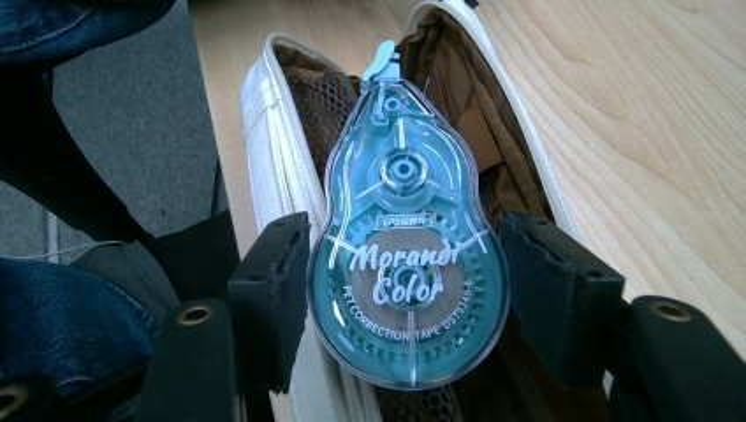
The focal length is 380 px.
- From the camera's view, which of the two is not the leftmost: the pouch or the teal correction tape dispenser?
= the teal correction tape dispenser
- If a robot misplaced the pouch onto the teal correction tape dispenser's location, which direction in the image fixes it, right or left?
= left
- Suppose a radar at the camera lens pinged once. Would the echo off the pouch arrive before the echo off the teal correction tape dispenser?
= no
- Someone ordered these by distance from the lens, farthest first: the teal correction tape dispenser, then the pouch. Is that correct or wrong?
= wrong
